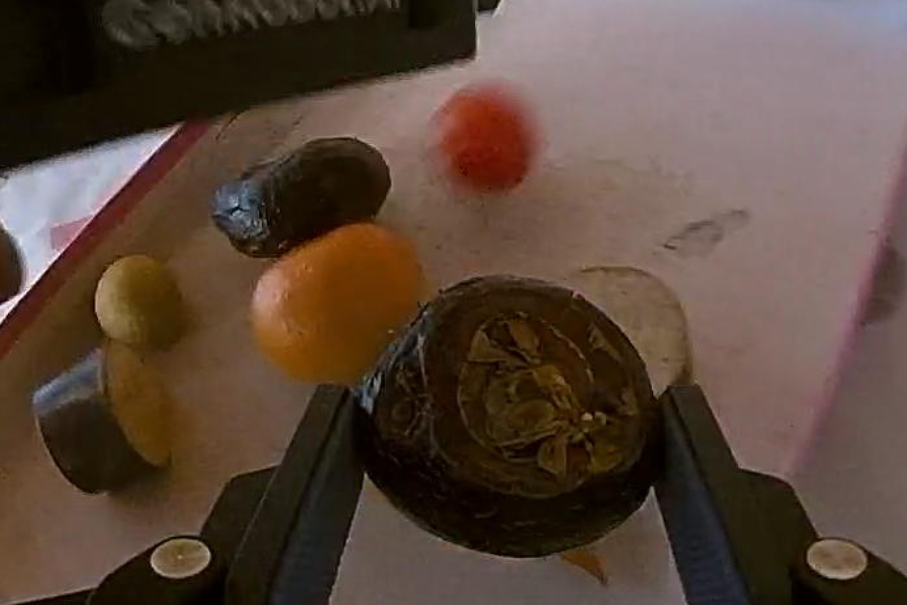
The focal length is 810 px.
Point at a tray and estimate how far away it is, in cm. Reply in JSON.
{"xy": [721, 70], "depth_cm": 23.9}
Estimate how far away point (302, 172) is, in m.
0.19
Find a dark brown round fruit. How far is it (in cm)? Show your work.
Pixel: (511, 411)
Opposite edges: (404, 330), (628, 516)
Apparent size = sqrt((628 - 404)^2 + (516 - 330)^2) = 291 px
Real size ≈ 4.2 cm
Depth = focal length * real size / apparent size = 810 * 4.2 / 291 = 11.7 cm
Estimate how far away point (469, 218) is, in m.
0.22
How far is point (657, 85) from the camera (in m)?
0.24
